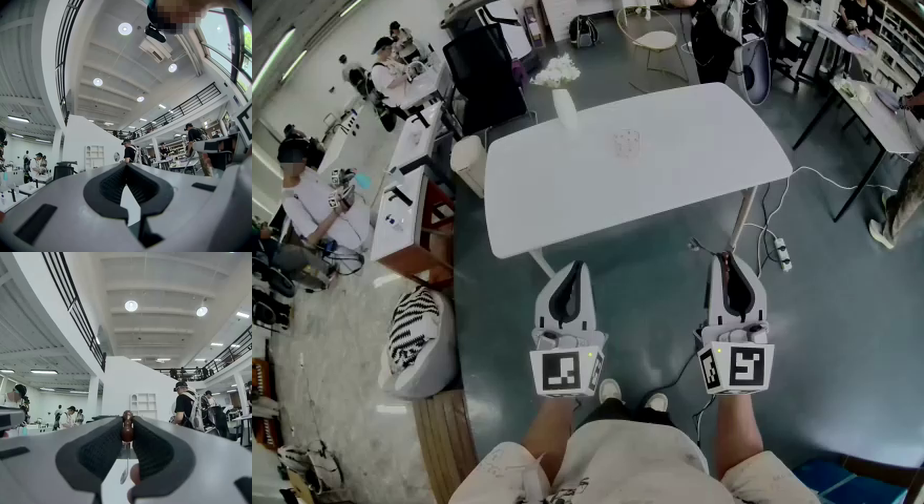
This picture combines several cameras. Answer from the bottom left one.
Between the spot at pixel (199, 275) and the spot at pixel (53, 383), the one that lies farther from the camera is the spot at pixel (53, 383).
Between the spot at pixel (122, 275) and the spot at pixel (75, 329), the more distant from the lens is the spot at pixel (122, 275).
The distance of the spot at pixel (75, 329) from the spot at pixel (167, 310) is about 5.57 meters.
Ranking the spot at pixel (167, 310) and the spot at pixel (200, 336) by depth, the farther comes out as the spot at pixel (200, 336).
